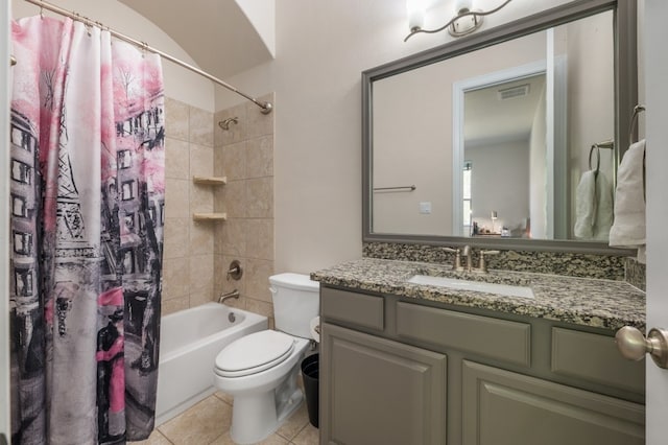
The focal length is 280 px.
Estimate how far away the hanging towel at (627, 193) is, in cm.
81.9
